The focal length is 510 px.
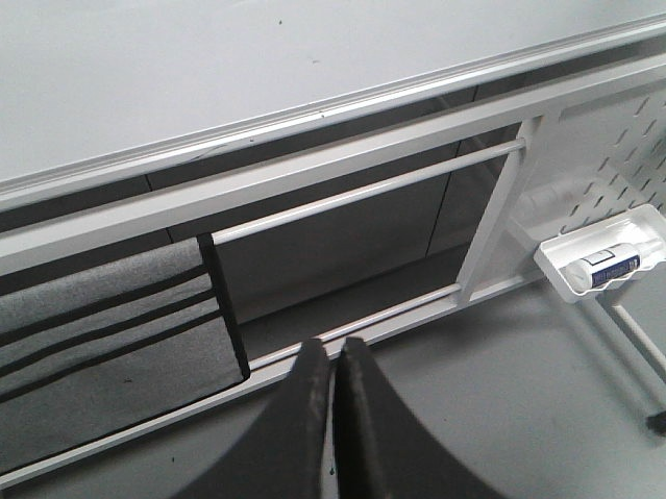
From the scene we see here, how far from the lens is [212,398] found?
0.626 metres

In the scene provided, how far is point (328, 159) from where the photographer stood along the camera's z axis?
37.6cm

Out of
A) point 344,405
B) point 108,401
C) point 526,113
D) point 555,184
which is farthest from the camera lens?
point 555,184

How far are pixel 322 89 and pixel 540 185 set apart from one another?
0.338m

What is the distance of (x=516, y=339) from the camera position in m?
1.150

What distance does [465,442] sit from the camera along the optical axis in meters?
1.017

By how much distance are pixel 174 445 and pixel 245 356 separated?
51.7 cm

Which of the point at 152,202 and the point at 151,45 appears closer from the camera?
the point at 151,45

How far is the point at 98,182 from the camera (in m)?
0.307

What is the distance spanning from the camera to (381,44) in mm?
314

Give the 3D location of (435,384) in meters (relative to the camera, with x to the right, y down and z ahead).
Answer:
(0.212, 0.280, 1.082)

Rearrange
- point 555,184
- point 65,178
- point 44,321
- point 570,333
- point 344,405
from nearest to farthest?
point 344,405
point 65,178
point 44,321
point 555,184
point 570,333

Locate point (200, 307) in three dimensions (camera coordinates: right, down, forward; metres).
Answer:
(-0.115, 0.051, 0.451)

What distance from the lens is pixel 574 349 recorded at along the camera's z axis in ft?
3.745

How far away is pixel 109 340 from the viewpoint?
43.4 cm

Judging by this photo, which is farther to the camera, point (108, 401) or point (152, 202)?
point (108, 401)

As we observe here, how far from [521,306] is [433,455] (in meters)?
1.204

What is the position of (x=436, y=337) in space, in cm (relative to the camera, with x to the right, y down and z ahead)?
(22.8, 19.3, 114.4)

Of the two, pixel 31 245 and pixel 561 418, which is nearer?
pixel 31 245

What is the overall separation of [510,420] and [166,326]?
0.823 meters

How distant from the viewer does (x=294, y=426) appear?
0.256 ft

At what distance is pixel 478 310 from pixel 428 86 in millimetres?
907

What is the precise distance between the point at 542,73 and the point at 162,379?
17.73 inches
